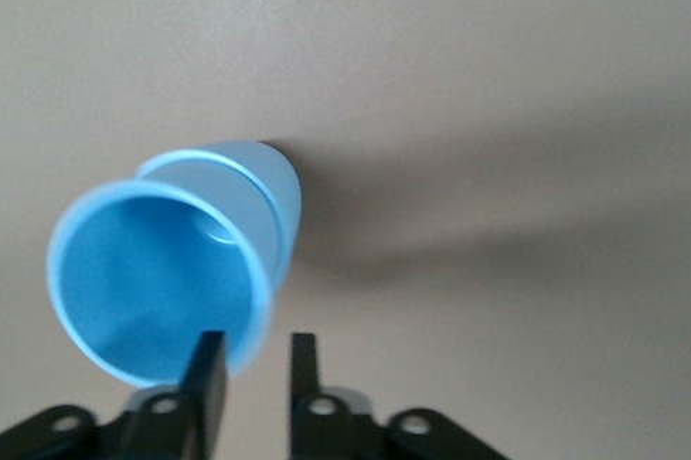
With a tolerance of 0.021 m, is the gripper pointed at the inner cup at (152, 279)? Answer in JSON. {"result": false}
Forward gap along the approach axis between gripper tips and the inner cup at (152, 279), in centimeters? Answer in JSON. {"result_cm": 7.7}
